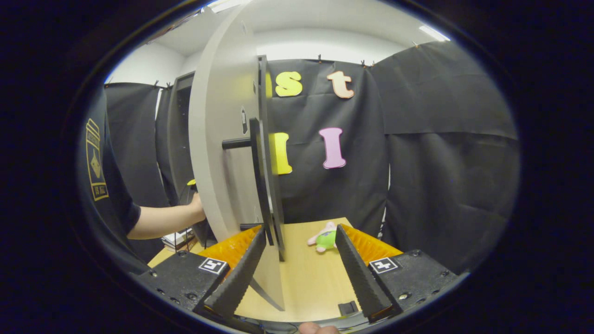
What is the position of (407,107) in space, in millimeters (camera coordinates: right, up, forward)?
(662, 434, 636)

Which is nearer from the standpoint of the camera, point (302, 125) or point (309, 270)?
point (309, 270)

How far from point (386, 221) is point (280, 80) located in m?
1.40

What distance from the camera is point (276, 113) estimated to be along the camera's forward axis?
841 mm

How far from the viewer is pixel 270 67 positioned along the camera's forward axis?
78.7 centimetres

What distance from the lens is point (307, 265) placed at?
0.48m

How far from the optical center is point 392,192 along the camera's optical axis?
876 millimetres

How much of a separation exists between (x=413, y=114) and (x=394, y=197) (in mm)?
641

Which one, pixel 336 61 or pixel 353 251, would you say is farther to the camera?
pixel 336 61

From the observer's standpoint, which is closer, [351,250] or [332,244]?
[351,250]

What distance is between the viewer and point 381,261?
6.4 centimetres

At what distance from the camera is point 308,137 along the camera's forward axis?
86.8cm

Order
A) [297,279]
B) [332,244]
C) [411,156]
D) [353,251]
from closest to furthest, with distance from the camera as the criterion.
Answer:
[353,251] → [297,279] → [332,244] → [411,156]

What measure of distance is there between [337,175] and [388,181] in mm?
406

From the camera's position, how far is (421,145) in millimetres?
620

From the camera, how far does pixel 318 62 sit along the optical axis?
79.3 cm

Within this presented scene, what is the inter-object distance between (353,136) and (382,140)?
0.22 meters

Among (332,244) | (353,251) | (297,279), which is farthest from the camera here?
(332,244)

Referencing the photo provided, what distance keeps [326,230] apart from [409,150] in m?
0.71

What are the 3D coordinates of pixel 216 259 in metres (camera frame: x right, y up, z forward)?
(-0.057, -0.070, 0.074)

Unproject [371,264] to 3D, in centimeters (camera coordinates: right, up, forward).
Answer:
(4.5, -6.5, 6.5)

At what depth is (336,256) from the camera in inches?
20.37

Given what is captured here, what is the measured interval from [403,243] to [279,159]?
3.654 ft
